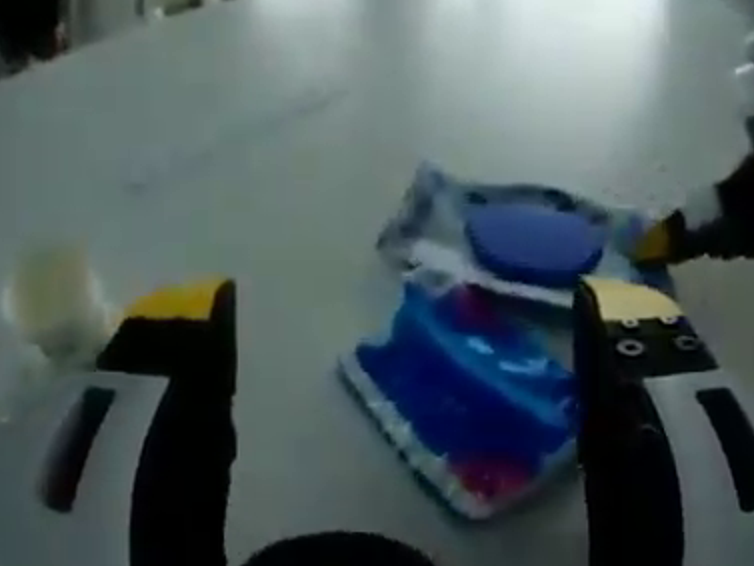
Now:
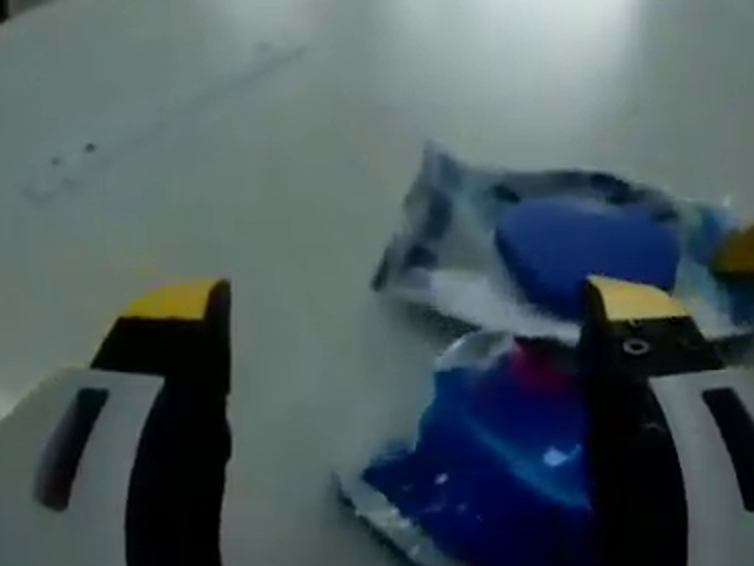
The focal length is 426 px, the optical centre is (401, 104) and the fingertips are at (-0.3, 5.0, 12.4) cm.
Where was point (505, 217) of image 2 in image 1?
[473, 213]
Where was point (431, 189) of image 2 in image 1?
[420, 191]
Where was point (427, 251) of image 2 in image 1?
[414, 228]
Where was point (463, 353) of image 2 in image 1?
[423, 276]
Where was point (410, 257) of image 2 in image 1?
[403, 231]
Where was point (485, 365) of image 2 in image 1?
[441, 291]
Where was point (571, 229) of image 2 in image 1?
[524, 225]
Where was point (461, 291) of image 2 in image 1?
[433, 253]
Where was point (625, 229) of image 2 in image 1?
[566, 227]
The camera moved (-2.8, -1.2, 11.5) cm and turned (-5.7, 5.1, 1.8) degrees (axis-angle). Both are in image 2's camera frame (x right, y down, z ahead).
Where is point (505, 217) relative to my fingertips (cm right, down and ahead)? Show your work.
In image 1: (473, 213)
Lens distortion: small
Without the rotation = (473, 213) rotated by (5.7, -5.1, -1.8) degrees = (436, 166)
Shift in x = 436 − 505 = -69 px
Pixels from centre = 436 − 401 = 35 px
Depth = (focal length × move right − pixels from centre × move ahead) / shift = (426 × (-2.8) − 35 × 11.5) / (-69) = (-1192.8 − 402.5) / (-69) = -1595.3 / (-69) = 23.1 cm
Right of the camera ≈ 5.9 cm
Down from the camera ≈ 6.4 cm
From the fingertips = (right, down, depth) − fingertips = (5.9, 6.4, 23.1) − (-0.3, 5.0, 12.4) = (6.2, 1.4, 10.7) cm
Would closing now pinch that exact spot? no
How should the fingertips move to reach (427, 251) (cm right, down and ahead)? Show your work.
In image 1: (414, 228)
Lens distortion: small
Without the rotation = (414, 228) rotated by (5.7, -5.1, -1.8) degrees = (379, 183)
Shift in y = 183 − 251 = -68 px
Pixels from centre = 183 − 104 = 79 px
Depth = (focal length × move down − pixels from centre × move ahead) / shift = (426 × (-1.2) − 79 × 11.5) / (-68) = (-511.2 − 908.5) / (-68) = -1419.7 / (-68) = 20.9 cm
Right of the camera ≈ 1.3 cm
Down from the camera ≈ 7.5 cm
From the fingertips = (right, down, depth) − fingertips = (1.3, 7.5, 20.9) − (-0.3, 5.0, 12.4) = (1.6, 2.5, 8.5) cm
Would closing now pinch that exact spot? no
